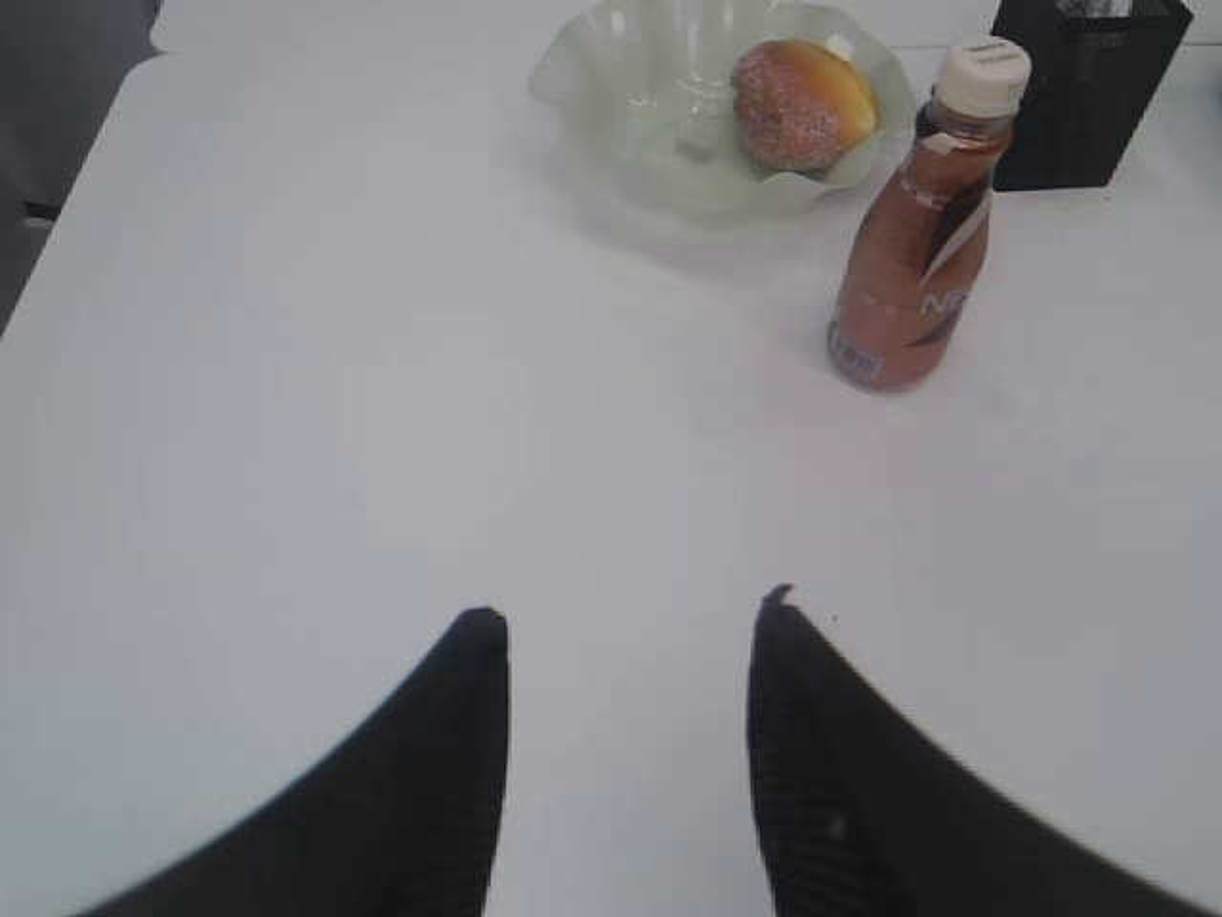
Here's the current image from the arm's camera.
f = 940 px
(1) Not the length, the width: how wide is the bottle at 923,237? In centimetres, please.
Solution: 4.7 centimetres
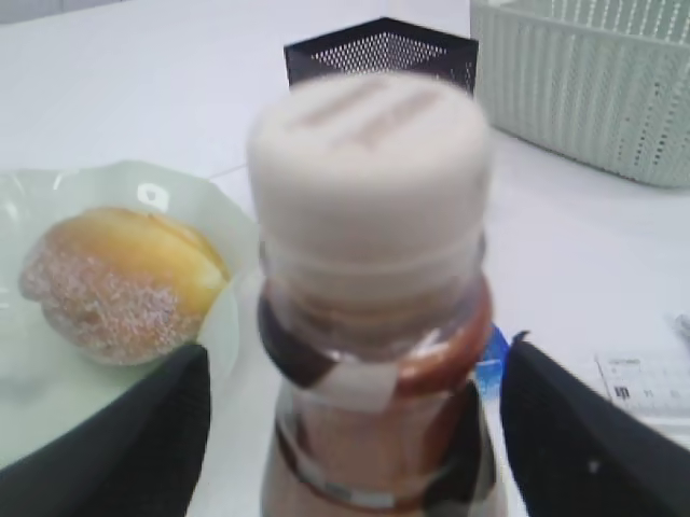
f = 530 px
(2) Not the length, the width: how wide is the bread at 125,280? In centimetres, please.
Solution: 8.1 centimetres
